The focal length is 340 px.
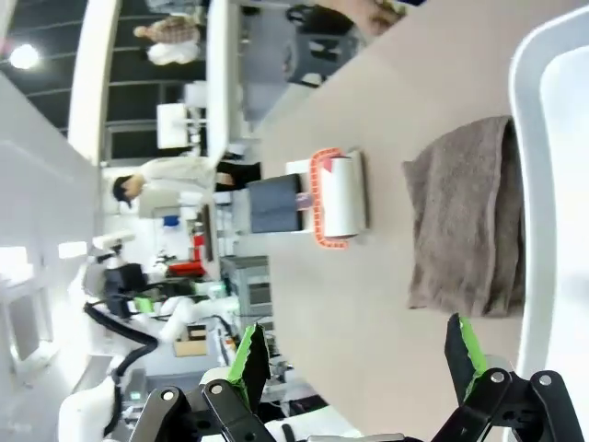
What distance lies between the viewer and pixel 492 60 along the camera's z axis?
0.221 metres

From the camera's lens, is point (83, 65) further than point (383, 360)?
Yes

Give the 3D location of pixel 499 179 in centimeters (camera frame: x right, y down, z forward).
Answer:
(15.8, -3.9, 21.8)

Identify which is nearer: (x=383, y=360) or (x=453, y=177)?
(x=453, y=177)

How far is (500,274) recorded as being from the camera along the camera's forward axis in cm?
23.3

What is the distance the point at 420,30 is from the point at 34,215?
358.3 cm

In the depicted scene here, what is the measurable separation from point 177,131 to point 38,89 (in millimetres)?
2811

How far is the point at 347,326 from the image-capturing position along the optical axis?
1.669ft

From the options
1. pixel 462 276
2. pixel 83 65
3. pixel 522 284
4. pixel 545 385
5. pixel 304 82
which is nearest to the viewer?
pixel 545 385

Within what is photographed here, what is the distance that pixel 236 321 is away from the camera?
6.974 ft

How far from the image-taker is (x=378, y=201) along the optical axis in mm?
410

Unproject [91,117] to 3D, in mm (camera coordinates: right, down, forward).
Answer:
(-3358, -1926, 4809)

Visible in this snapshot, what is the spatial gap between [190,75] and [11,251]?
4626mm

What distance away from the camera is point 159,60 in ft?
15.284

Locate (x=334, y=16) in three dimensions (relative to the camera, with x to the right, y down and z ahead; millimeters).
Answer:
(274, -1302, 1743)

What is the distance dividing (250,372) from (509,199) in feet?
0.757

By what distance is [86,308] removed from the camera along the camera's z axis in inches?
18.55

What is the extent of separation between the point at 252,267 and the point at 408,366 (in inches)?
77.82

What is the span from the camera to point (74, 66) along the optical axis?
4469 mm

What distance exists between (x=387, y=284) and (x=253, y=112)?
393.1cm

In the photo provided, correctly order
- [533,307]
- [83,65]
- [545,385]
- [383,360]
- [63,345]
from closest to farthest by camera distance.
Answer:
[545,385]
[533,307]
[383,360]
[63,345]
[83,65]

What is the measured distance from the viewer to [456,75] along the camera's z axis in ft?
0.867

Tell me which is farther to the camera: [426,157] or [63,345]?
[63,345]
